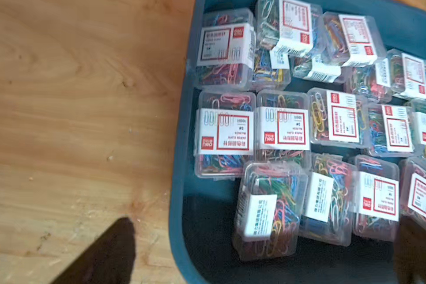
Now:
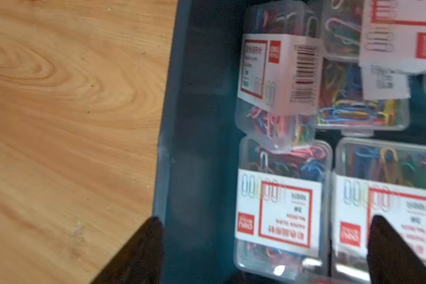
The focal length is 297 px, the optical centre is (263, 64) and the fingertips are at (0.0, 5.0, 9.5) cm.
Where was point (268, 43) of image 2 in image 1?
[232, 28]
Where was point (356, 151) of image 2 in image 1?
[266, 97]
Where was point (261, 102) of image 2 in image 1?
[226, 61]
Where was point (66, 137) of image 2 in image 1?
out of view
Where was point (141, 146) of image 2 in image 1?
[86, 114]
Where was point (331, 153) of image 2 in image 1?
[255, 98]
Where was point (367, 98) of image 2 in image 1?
[273, 68]
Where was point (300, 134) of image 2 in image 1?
[246, 82]
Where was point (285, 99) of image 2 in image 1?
[246, 56]
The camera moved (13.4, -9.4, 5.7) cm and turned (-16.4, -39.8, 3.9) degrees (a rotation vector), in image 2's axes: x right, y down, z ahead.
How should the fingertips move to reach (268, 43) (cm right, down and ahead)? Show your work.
Same point in image 1: (232, 28)
Lens distortion: small
Without the rotation = (232, 28) rotated by (16.4, 39.8, -3.9) degrees = (465, -91)
Disparity in x = 465 − 268 = 197 px
Pixels from centre = 465 − 263 = 202 px
Depth = (focal length × move right − pixels from centre × move ahead) ÷ disparity = (297 × 13.4 − 202 × 5.7) ÷ 197 = (3979.8 − 1151.4) ÷ 197 = 2828.4 ÷ 197 = 14.4 cm
Right of the camera = (x − centre x) × depth ÷ focal length = (268 − 263) × 14.4 ÷ 297 = 0.2 cm
Down from the camera = (y − centre y) × depth ÷ focal length = (43 − 64) × 14.4 ÷ 297 = -1.0 cm
From the fingertips = (right, down, depth) − fingertips = (0.2, -1.0, 14.4) − (0.0, 5.0, 9.5) = (0.2, -6.0, 4.9) cm
Between the fingers? no
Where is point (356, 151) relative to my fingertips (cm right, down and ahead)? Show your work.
Same point in image 1: (266, 97)
Lens distortion: small
Without the rotation = (266, 97) rotated by (16.4, 39.8, -3.9) degrees = (519, -5)
Disparity in x = 519 − 356 = 163 px
Pixels from centre = 519 − 263 = 256 px
Depth = (focal length × move right − pixels from centre × move ahead) ÷ disparity = (297 × 13.4 − 256 × 5.7) ÷ 163 = (3979.8 − 1459.2) ÷ 163 = 2520.6 ÷ 163 = 15.5 cm
Right of the camera ≈ 4.8 cm
Down from the camera ≈ 4.3 cm
From the fingertips = (right, down, depth) − fingertips = (4.8, 4.3, 15.5) − (0.0, 5.0, 9.5) = (4.8, -0.7, 6.0) cm
Between the fingers? no
